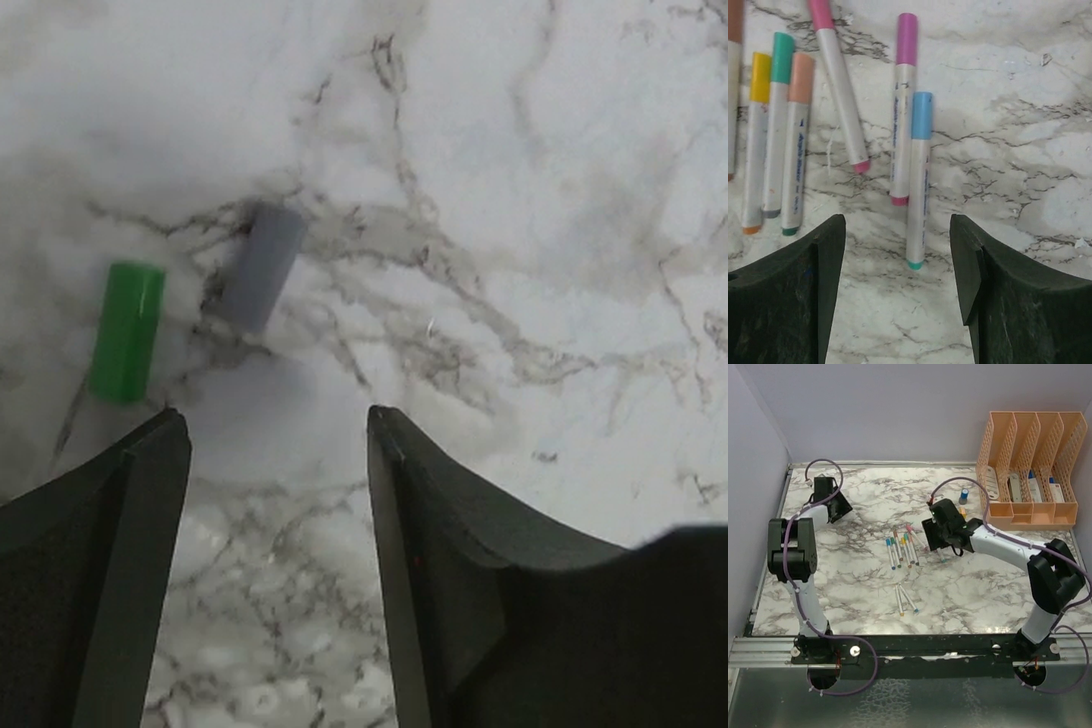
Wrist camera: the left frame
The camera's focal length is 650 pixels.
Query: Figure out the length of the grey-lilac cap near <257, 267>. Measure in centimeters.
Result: 3.1 cm.
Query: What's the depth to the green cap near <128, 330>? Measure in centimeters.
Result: The camera is 13.9 cm from the green cap near <128, 330>.
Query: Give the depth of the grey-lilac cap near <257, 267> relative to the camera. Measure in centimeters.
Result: 15.6 cm or so.
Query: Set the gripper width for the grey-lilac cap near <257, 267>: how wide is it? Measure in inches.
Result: 0.5 in wide.
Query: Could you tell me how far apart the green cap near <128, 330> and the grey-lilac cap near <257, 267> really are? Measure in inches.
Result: That's roughly 1.4 in.
